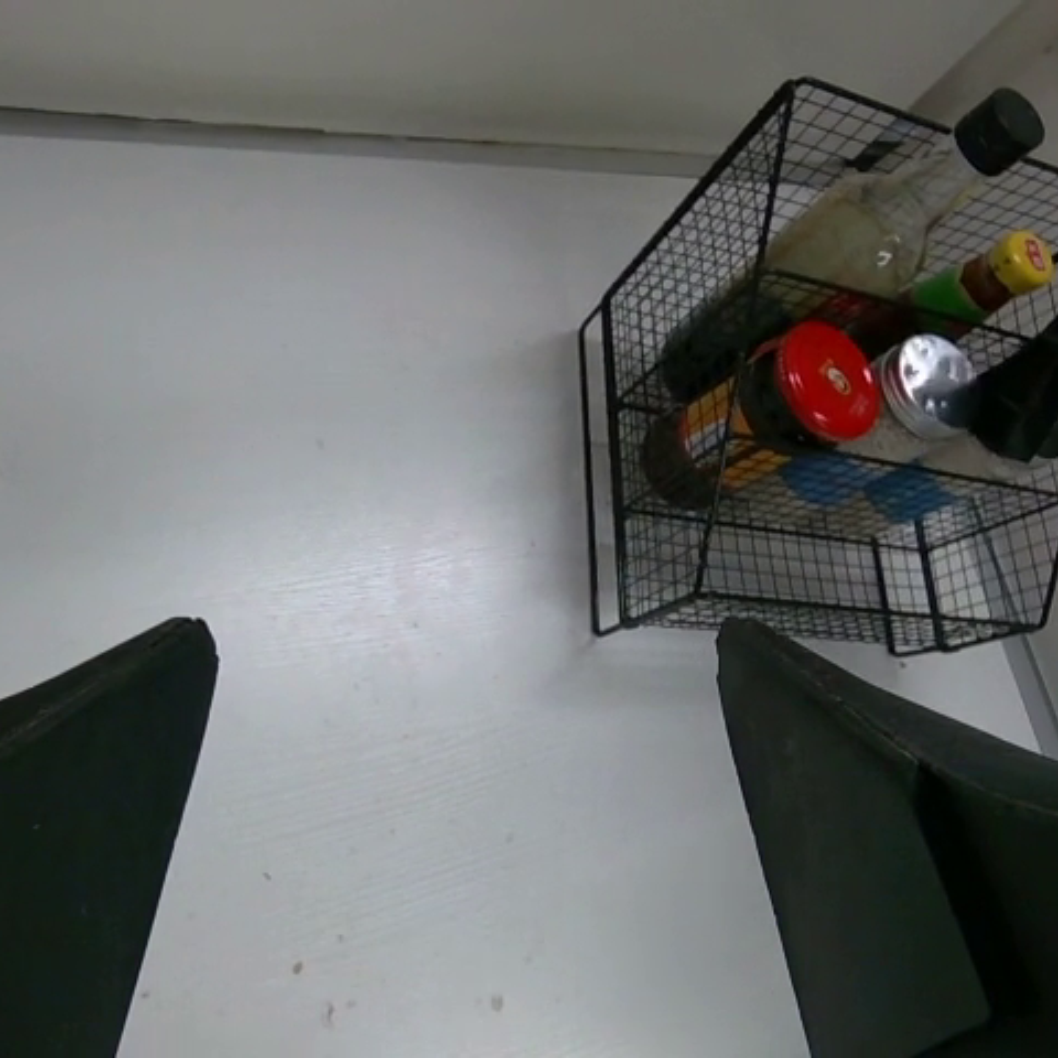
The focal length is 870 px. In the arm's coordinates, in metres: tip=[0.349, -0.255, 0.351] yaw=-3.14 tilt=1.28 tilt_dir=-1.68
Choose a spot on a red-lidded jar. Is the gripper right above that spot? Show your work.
Red-lidded jar: at (807, 386)
Going straight down, the gripper lands at: (251, 795)
Gap right in the picture ≈ 0.236 m
Gap up in the picture ≈ 0.191 m
Picture right, in the arm's axes = (cos(yaw), sin(yaw)) = (cos(-3.14), sin(-3.14)) = (-1.000, -0.002)
Picture up, in the arm's axes = (-sin(yaw), cos(yaw)) = (0.002, -1.000)
Move = gap right × picture right + gap up × picture up = 0.236 × (-1.000, -0.002) + 0.191 × (0.002, -1.000) = (-0.236, -0.191) m
New position = tip + move = (0.349, -0.255) + (-0.236, -0.191) = (0.113, -0.446) m
Distance to move = √((-0.236)² + (-0.191)²) = 0.304 m
Lined up (within 0.02 m)? 0.304 ≥ 0.02, so no
